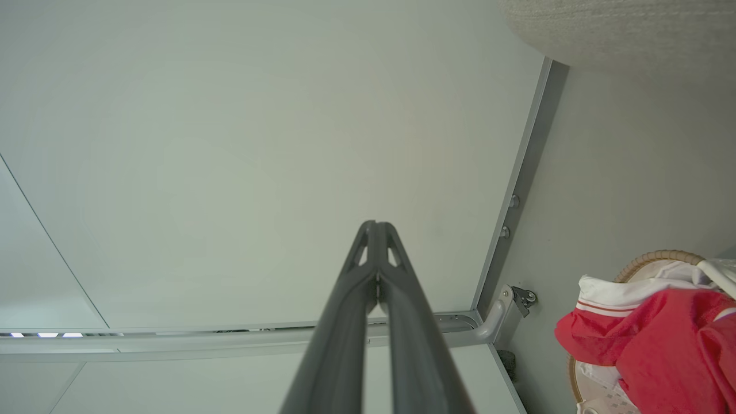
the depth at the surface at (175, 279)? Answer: 0.773 m.
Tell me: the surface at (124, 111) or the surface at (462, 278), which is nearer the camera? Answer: The surface at (124, 111).
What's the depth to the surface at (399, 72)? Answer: 0.573 m.
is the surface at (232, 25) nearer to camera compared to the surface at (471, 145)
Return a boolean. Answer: True
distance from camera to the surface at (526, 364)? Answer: 0.777 m.
